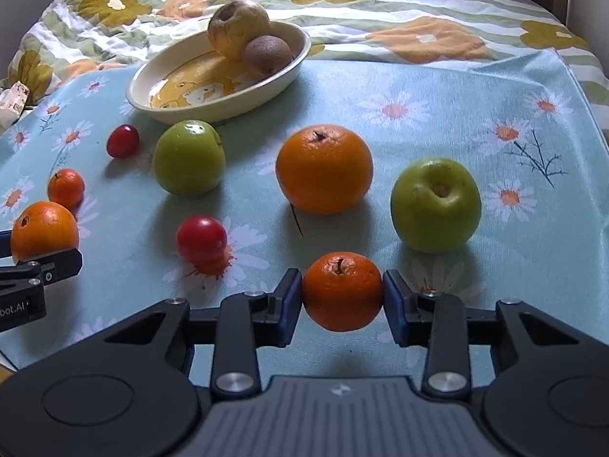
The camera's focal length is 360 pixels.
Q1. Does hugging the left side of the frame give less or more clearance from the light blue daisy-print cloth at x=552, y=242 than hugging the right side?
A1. more

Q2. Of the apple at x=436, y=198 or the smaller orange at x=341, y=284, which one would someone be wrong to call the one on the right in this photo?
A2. the smaller orange

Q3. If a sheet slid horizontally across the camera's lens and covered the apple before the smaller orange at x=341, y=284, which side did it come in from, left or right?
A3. right

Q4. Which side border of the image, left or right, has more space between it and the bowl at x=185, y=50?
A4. right

